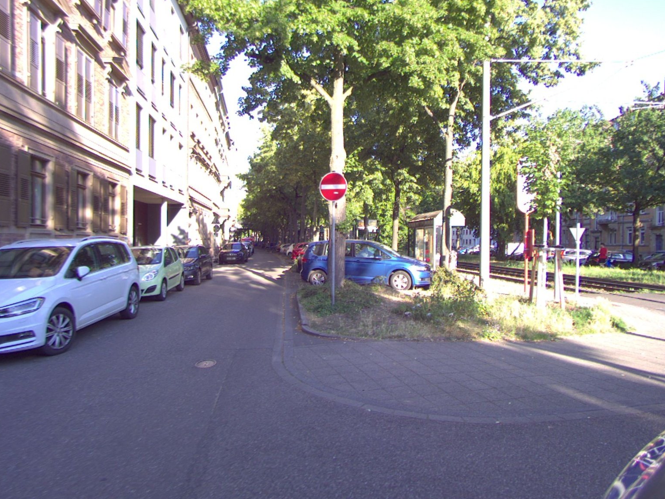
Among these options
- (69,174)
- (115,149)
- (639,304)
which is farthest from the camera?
(115,149)

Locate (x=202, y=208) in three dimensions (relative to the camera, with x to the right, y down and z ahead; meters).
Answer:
(-11.61, -3.55, 37.74)

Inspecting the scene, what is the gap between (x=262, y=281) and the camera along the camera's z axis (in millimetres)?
17020

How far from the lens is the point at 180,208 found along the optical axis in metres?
30.1

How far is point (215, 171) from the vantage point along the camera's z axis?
4396cm

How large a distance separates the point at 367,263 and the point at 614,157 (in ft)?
81.8

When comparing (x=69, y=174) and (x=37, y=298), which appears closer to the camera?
(x=37, y=298)

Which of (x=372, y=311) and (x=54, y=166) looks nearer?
(x=372, y=311)

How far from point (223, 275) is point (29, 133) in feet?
31.5

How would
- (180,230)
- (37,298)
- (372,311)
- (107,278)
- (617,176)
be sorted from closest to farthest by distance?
1. (37,298)
2. (107,278)
3. (372,311)
4. (180,230)
5. (617,176)

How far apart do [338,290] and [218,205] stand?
4402 cm

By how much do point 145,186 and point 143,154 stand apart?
154cm

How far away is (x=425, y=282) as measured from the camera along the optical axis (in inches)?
535

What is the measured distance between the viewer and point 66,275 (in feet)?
20.5

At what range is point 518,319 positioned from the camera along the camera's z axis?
8410 mm

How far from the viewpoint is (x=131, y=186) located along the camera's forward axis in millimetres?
19431

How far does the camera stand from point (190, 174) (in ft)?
107

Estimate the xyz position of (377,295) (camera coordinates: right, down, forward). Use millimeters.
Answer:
(1051, 1025, 10183)

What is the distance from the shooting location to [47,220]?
12547 millimetres

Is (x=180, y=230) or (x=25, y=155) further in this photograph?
(x=180, y=230)

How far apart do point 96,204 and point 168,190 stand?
10397 mm

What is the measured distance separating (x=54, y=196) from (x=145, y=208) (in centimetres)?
1744

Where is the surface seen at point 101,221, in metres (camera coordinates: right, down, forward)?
(-9.01, -1.06, 16.15)
